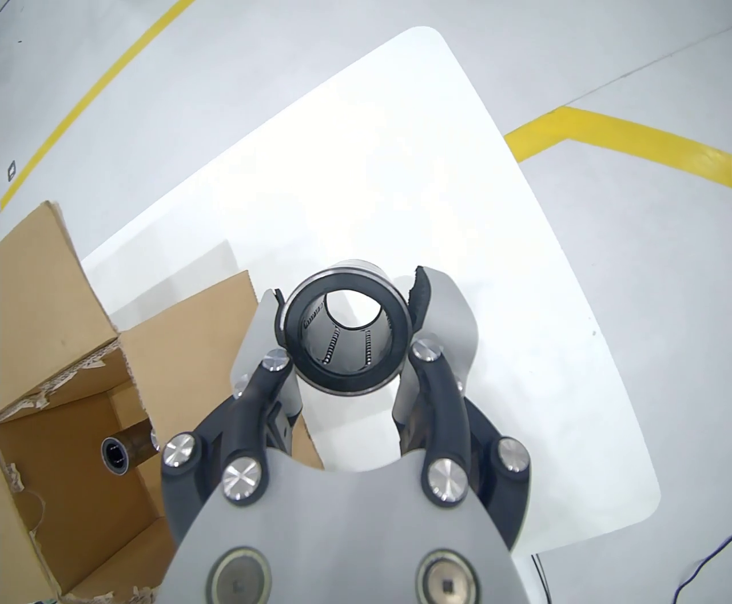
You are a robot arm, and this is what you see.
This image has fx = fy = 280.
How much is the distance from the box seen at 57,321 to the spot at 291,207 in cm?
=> 24.7 cm.
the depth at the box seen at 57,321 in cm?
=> 20.9 cm.
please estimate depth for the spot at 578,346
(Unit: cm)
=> 25.8 cm.
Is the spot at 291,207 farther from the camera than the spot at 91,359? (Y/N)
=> Y.
